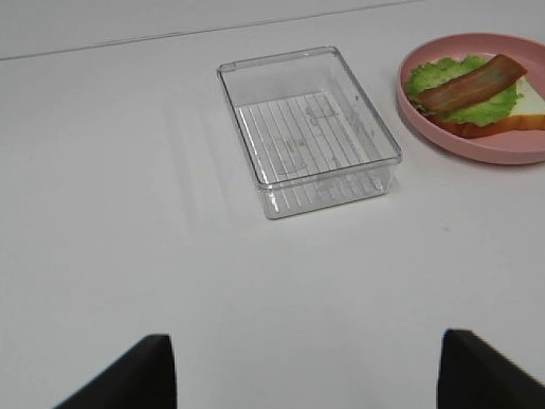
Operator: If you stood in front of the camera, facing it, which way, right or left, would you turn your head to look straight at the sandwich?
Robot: Left.
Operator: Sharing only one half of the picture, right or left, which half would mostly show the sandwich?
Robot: Right.
